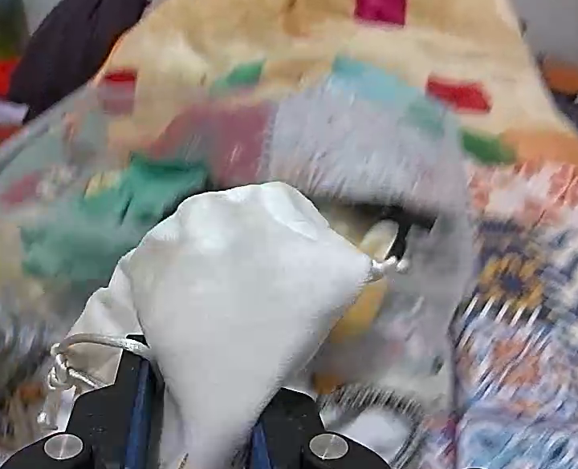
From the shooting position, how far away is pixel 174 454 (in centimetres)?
8.9

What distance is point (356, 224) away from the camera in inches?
10.93

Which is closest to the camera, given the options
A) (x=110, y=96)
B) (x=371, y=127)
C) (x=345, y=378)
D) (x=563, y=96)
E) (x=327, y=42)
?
(x=345, y=378)

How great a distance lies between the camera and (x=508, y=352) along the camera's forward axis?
0.764 ft

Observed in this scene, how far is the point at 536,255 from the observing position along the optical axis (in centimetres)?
29.0

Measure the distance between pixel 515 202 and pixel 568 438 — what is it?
20.7 centimetres

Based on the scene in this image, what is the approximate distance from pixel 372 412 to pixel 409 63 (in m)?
0.557

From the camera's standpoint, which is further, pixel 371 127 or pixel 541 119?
pixel 541 119

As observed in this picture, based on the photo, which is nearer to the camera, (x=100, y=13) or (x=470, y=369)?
(x=470, y=369)

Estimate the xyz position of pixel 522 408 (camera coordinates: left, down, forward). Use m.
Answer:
(-0.113, 0.079, 0.206)

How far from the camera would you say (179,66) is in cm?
74.4

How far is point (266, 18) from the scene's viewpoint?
0.753m

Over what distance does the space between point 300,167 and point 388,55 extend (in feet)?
1.159

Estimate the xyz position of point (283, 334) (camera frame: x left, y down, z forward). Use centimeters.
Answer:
(0.1, 2.0, 10.0)

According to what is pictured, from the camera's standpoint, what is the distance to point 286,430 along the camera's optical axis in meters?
0.088

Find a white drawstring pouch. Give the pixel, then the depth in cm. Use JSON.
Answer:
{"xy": [243, 280], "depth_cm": 10.8}

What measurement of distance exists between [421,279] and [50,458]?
0.136 m

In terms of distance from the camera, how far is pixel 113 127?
0.354 meters
